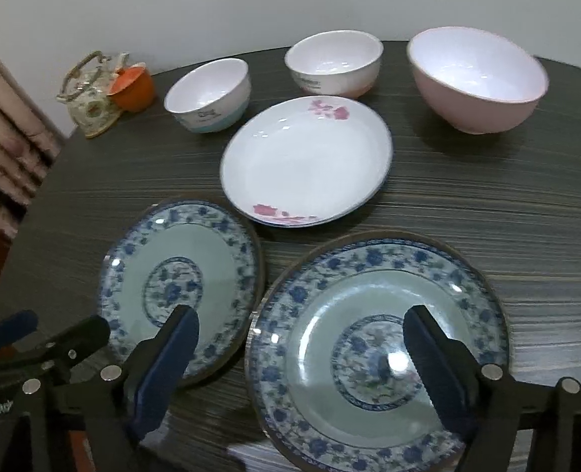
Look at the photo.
Question: So how far away from us is the spot at (x=128, y=327) in this picture? Answer in a sentence.
Answer: I'd estimate 28.0 cm.

Question: Which has more distance from the camera: the spot at (x=459, y=43) or the spot at (x=135, y=182)? Answer in a sentence.
Answer: That would be the spot at (x=135, y=182).

Question: Find the depth of the spot at (x=460, y=56). Tell me briefly.
Answer: Depth: 28.4 cm.

Question: Need the farther of the spot at (x=364, y=77) and the spot at (x=397, y=418) from the camera. Answer in a sentence.
Answer: I think the spot at (x=364, y=77).

Question: Tell me the distance from the viewpoint to the spot at (x=309, y=111). Answer in a sentence.
Answer: Its depth is about 34.3 cm.

Question: How far does the spot at (x=309, y=111) sit from the spot at (x=364, y=77)? Tell me briefly.
Answer: roughly 7.7 cm

